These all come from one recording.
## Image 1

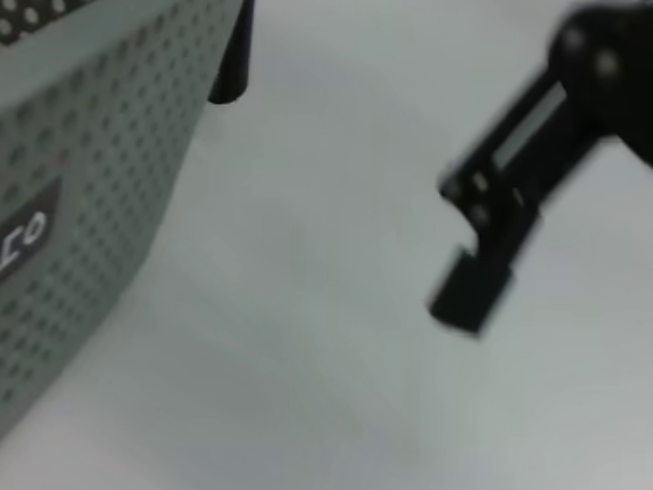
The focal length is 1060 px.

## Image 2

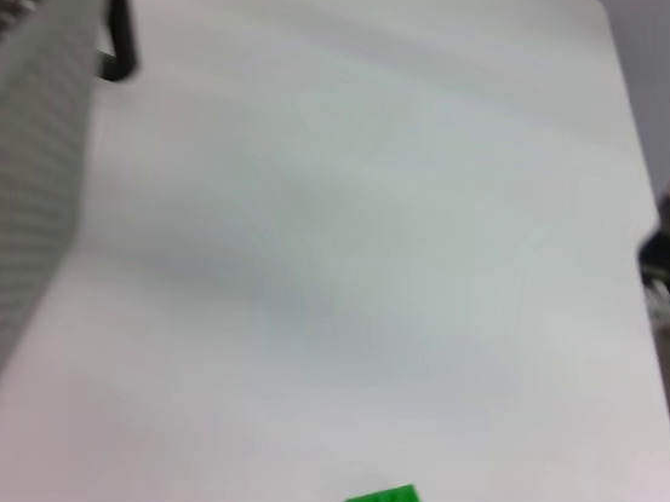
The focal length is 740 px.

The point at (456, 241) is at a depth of forty-three centimetres.
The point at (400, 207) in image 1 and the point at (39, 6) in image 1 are nineteen centimetres apart.
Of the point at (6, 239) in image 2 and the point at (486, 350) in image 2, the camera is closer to the point at (6, 239) in image 2.
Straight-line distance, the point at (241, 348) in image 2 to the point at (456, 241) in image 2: sixteen centimetres.
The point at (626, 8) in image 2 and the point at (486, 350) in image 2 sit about fifty-five centimetres from each other.
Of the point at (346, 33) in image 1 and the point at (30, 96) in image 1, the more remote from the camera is the point at (346, 33) in image 1.
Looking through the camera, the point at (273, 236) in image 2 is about thirty-nine centimetres away.
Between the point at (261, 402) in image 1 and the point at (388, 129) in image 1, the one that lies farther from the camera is the point at (388, 129) in image 1.
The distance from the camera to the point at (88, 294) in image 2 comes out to thirty-four centimetres.
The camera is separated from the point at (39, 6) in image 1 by forty centimetres.
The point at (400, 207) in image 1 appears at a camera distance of fifty centimetres.
